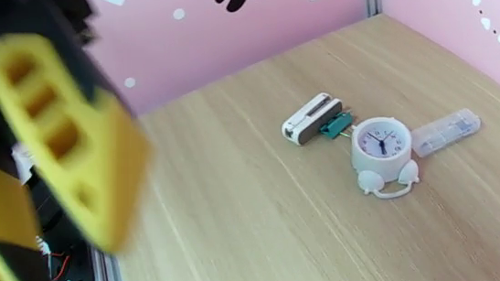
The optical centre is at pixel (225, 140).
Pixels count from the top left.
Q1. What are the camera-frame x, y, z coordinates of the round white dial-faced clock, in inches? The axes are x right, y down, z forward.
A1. (7.9, 0.3, 19.5)

